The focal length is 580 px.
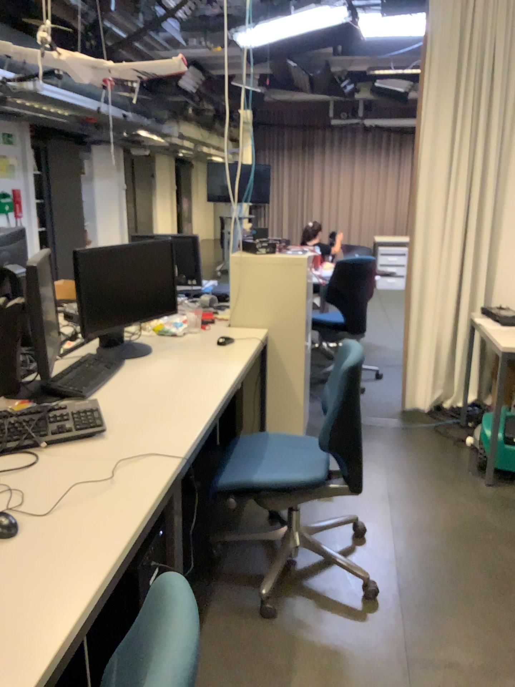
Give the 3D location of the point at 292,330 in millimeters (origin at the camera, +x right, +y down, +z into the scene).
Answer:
(180, -61, 3072)

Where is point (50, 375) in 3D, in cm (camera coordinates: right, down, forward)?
(-78, 13, 216)

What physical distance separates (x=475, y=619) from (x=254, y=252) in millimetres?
1999

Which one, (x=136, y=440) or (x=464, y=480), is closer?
(x=136, y=440)

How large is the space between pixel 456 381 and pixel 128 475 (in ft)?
9.25

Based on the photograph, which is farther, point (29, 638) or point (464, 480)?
point (464, 480)

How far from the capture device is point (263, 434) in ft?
8.22

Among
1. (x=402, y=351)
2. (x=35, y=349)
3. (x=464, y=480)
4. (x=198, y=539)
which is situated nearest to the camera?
(x=35, y=349)

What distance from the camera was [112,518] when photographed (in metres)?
1.29

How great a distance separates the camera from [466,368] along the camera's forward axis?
3.75 m

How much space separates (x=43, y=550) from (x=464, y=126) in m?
3.31

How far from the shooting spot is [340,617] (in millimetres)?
2025

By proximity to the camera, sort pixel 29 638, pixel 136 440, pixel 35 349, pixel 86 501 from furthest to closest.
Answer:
pixel 35 349 → pixel 136 440 → pixel 86 501 → pixel 29 638

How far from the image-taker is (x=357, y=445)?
212 centimetres

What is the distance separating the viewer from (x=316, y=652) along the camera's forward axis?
185 centimetres

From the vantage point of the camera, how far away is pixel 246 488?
2.07 metres

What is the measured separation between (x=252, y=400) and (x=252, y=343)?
0.50 m

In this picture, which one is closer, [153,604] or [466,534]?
[153,604]

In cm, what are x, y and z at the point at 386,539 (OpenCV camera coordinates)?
(55, 85, 247)

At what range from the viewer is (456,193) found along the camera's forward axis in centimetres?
356

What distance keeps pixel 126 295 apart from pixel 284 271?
2.87 feet

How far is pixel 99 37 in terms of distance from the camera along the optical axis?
331 centimetres

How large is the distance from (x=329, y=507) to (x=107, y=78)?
8.06 feet
